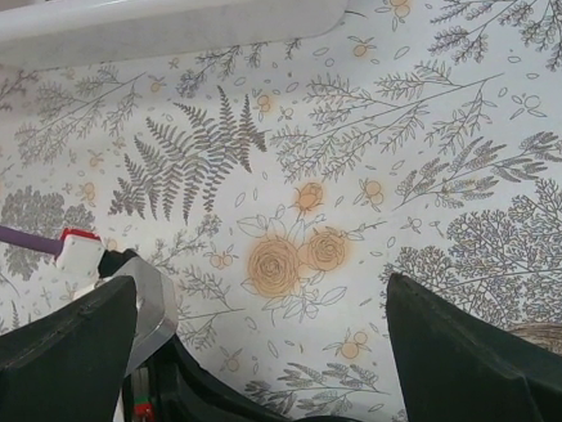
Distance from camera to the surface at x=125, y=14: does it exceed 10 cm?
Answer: yes
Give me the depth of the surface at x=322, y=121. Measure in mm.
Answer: 357 mm
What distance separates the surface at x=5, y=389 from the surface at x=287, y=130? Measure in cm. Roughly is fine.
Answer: 31 cm
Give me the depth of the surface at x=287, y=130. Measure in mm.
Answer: 368 mm
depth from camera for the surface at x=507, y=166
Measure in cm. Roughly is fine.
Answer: 30 cm
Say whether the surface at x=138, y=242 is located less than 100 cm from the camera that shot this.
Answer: yes
